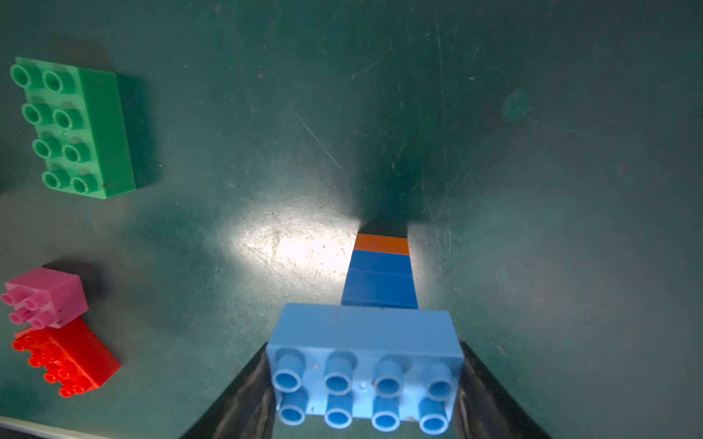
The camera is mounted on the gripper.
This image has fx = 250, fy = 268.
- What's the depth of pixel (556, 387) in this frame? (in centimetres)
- Approx. 17.9 cm.
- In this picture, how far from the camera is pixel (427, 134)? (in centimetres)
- Approx. 13.2 cm.
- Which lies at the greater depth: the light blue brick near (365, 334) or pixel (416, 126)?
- Pixel (416, 126).
